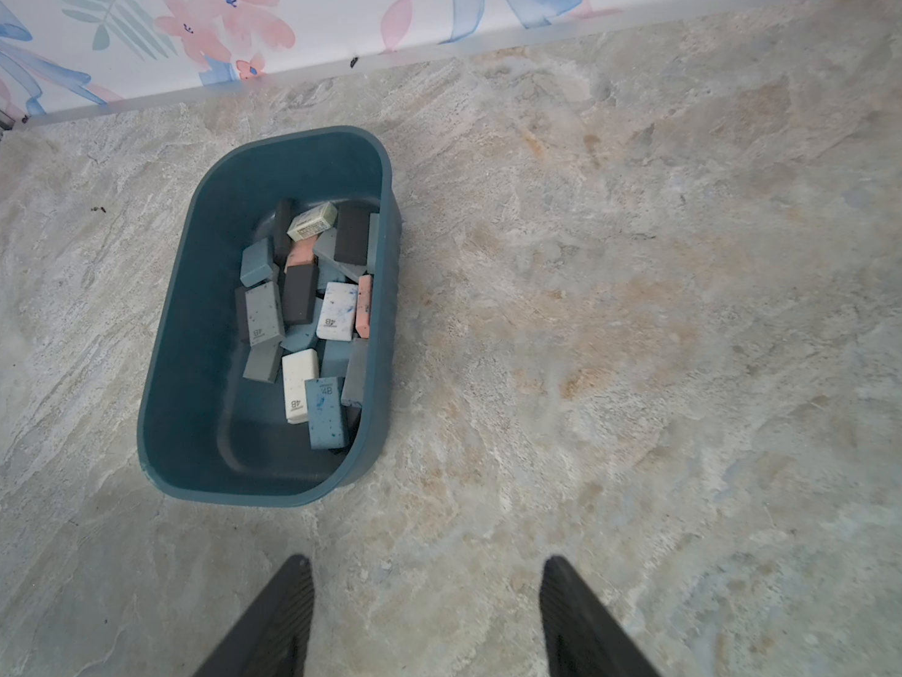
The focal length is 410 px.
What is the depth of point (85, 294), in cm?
41.7
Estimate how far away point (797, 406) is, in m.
0.237
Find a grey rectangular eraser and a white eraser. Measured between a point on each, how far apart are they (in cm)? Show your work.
Grey rectangular eraser: pixel (351, 372), depth ≈ 27.8 cm
White eraser: pixel (334, 329), depth ≈ 30.1 cm
Offset in the image plane ≈ 3.2 cm
Depth offset = 30.1 - 27.8 = 2.3 cm
Distance = sqrt(offset in the image plane^2 + depth offset^2) = sqrt(3.2^2 + 2.3^2) = 3.9 cm
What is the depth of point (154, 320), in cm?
38.3
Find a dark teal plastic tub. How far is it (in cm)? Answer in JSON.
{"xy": [224, 452], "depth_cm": 31.4}
